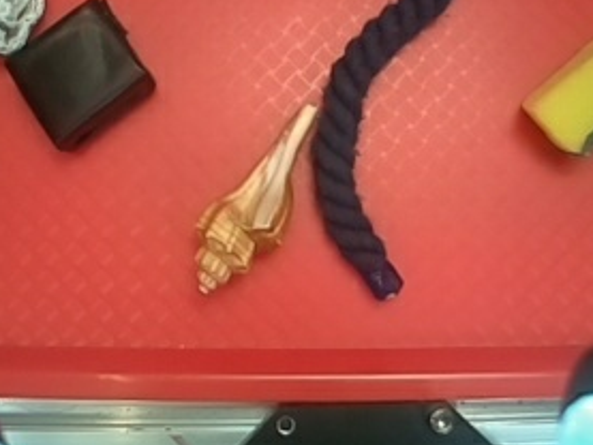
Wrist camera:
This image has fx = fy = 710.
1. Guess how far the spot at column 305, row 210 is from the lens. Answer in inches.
11.2 inches
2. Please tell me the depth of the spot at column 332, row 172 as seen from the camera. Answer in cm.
27.9 centimeters
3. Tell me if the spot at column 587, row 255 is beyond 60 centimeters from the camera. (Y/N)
N
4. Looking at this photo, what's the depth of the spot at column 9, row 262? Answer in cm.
28.5 centimeters
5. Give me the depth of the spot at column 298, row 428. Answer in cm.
26.9 centimeters
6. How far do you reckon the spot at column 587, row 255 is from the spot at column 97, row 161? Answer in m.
0.204 meters
